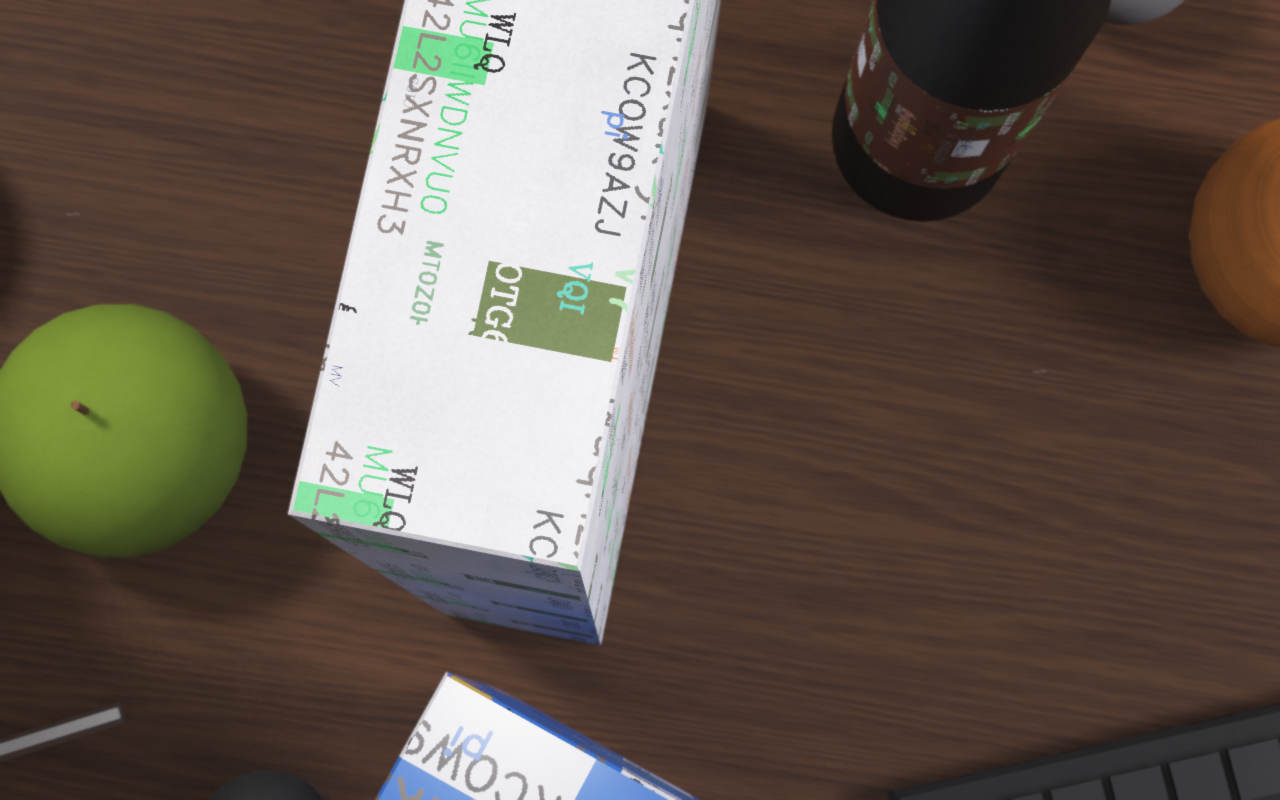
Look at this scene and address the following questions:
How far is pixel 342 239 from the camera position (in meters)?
0.629

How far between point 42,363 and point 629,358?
0.258 meters

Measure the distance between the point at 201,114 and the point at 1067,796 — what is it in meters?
0.359

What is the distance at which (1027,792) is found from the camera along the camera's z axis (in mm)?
587

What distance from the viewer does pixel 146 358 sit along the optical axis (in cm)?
55.5

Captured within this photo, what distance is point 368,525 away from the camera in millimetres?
322

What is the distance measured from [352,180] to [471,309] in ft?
1.040

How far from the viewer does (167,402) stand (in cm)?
55.2

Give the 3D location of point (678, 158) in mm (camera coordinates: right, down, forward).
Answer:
(9, -55, 430)

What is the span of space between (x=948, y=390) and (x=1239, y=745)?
144mm

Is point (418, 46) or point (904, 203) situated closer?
point (418, 46)

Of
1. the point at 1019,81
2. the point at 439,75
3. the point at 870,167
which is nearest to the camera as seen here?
the point at 439,75

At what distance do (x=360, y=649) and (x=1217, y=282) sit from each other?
0.294 meters

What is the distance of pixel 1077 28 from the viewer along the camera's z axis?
0.486 metres

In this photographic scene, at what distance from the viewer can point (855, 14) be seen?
2.114ft

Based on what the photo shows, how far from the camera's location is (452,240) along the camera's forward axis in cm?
33.1

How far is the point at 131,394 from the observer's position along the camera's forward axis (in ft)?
1.800

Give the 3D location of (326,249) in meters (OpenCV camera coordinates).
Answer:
(-0.104, -0.050, 0.629)

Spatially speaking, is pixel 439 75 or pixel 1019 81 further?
pixel 1019 81

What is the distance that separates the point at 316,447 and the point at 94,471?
0.802 feet

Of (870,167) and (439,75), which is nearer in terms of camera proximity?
(439,75)

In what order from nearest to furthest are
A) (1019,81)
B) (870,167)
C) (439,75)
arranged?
1. (439,75)
2. (1019,81)
3. (870,167)

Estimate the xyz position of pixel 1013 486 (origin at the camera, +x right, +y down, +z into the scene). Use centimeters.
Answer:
(12.2, 2.8, 61.7)
